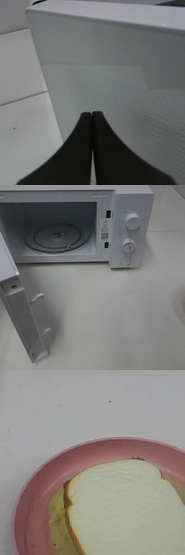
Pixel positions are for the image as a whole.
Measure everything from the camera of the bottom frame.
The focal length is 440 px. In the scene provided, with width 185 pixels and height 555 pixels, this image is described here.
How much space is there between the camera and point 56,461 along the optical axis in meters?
0.46

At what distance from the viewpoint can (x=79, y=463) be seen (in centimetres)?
46.8

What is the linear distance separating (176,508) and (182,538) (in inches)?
1.23

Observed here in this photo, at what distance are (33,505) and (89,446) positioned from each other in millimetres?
89

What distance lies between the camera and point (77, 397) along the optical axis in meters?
0.57

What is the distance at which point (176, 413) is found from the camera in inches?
21.63

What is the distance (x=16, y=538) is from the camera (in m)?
0.39

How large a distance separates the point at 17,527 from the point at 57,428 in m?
0.17

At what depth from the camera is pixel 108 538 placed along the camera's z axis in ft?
1.19

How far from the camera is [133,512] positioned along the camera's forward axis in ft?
1.25

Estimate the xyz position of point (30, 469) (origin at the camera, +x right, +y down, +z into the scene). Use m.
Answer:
(-0.068, 0.007, 0.484)

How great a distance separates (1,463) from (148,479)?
0.17 metres

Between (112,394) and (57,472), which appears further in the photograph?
(112,394)

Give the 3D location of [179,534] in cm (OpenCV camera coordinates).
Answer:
(7.2, 6.0, 36.7)

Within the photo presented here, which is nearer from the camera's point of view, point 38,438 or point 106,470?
point 106,470

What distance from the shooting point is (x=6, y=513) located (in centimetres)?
44.2

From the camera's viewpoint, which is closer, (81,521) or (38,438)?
(81,521)
